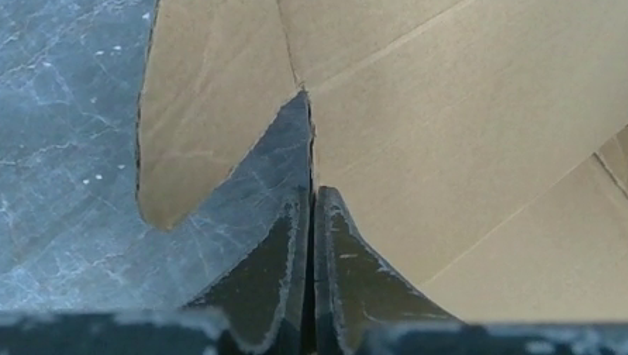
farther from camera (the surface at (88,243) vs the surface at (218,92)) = the surface at (88,243)
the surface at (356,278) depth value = 9.0 centimeters
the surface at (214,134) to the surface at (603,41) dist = 18.9 centimeters
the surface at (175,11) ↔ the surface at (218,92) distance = 2.5 centimeters
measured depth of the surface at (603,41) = 25.5 centimeters
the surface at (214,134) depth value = 14.9 centimeters
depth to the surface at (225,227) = 36.4 centimeters
